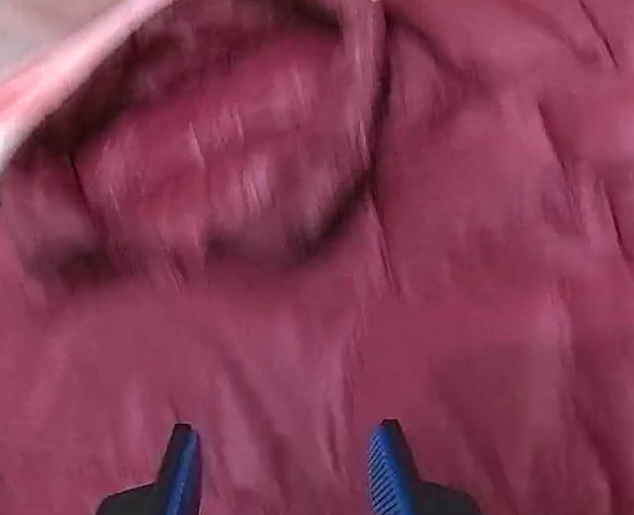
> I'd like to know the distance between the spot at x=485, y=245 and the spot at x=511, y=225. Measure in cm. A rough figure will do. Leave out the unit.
1
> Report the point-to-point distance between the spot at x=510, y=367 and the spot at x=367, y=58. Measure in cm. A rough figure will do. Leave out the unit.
11
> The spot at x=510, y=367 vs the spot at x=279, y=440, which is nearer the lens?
spot at x=510, y=367
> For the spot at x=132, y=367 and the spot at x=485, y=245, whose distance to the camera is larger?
spot at x=132, y=367
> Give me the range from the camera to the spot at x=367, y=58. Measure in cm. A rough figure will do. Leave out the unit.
20
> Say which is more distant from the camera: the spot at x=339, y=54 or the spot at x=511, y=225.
spot at x=339, y=54
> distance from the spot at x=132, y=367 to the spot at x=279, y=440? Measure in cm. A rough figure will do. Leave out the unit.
8
